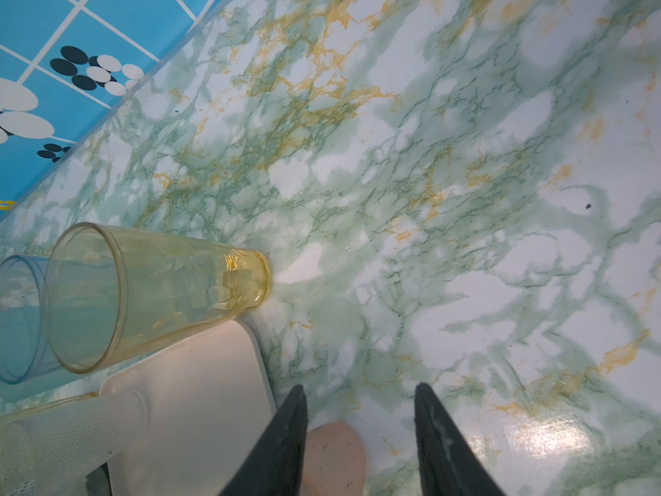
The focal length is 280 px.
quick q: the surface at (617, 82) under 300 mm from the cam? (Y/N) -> Y
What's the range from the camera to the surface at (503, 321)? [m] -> approximately 0.195 m
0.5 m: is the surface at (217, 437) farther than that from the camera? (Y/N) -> N
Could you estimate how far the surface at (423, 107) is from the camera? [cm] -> approximately 22.5 cm
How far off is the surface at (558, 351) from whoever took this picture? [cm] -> approximately 17.9 cm
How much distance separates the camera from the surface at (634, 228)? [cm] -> approximately 16.1 cm
